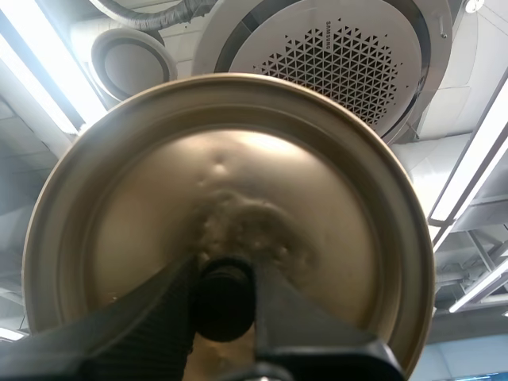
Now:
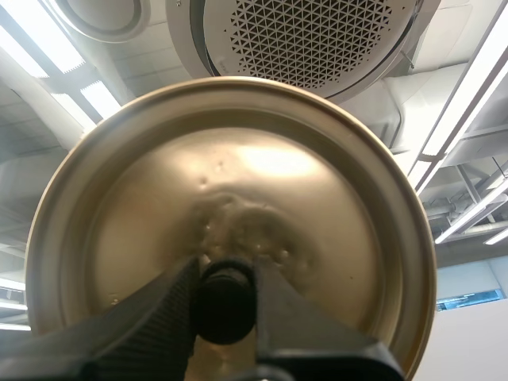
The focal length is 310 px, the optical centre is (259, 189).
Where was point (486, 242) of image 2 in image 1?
[505, 314]
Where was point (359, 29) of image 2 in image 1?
[367, 103]
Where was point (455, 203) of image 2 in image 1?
[468, 270]
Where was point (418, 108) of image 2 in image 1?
[426, 175]
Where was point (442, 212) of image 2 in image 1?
[455, 278]
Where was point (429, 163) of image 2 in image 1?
[438, 228]
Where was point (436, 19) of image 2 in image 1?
[439, 96]
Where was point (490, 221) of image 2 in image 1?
[507, 291]
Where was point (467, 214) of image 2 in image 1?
[482, 282]
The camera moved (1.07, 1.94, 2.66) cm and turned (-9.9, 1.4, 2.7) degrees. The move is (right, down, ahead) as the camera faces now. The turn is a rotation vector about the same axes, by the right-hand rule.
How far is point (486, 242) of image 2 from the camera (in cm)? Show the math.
Same point in image 1: (505, 314)
Lens distortion: small
With the camera's turn undone = (505, 314) rotated by (9.9, -1.4, -2.7) degrees = (486, 243)
Disparity in y = 243 − 242 = 1 px, too small to triangulate
Estimated depth ≈ 391.5 cm
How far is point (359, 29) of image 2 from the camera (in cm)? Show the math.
Same point in image 1: (367, 103)
Lens distortion: small
With the camera's turn undone = (367, 103) rotated by (9.9, -1.4, -2.7) degrees = (360, 38)
Disparity in y = 38 − 29 = 9 px, too small to triangulate
Estimated depth ≈ 107.3 cm
